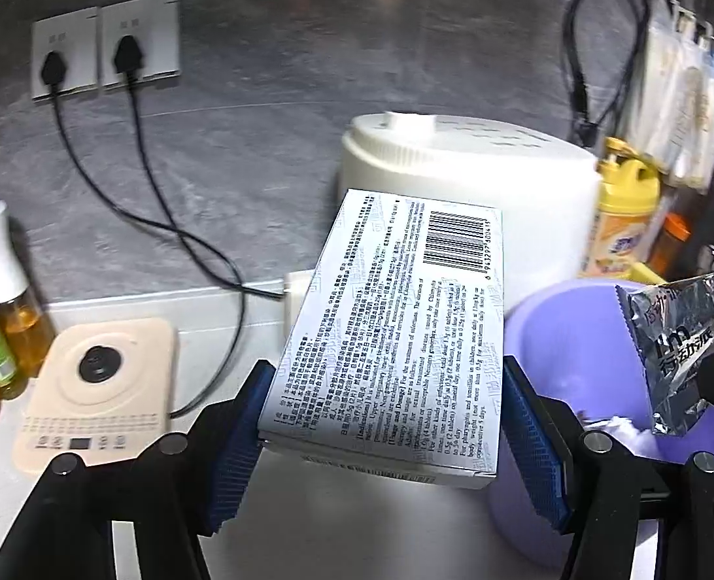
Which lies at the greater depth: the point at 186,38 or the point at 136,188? point at 136,188
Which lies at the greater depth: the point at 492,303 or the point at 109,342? point at 109,342
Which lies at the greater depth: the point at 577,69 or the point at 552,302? point at 577,69
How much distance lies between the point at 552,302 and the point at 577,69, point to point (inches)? 15.0
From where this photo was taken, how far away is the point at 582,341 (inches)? 11.1
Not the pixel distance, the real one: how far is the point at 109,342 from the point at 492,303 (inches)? 17.3
